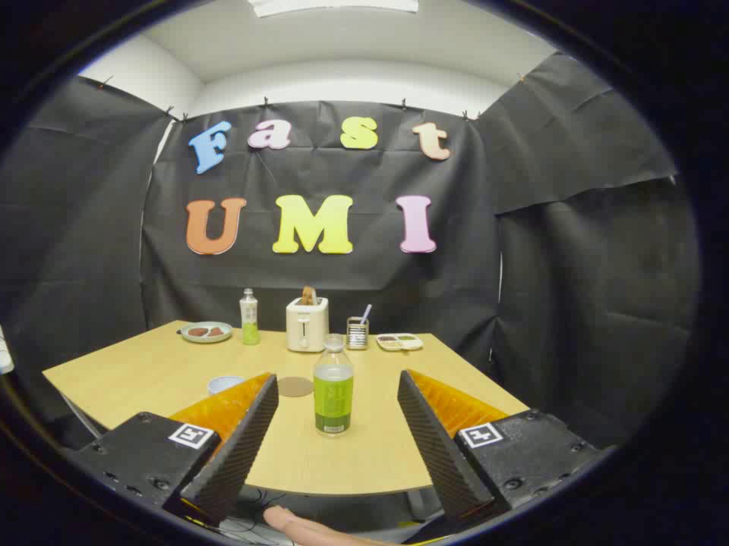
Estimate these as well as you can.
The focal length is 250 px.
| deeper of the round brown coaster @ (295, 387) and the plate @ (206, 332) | the plate |
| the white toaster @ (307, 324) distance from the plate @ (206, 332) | 0.426 m |
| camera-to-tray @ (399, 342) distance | 0.818 m |
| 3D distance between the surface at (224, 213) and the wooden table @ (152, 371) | 0.898 m |
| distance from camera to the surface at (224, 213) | 1.011 m |
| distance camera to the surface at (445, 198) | 1.077 m |
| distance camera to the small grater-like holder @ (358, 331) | 0.824 m |
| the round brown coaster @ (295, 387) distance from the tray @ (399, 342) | 0.435 m |
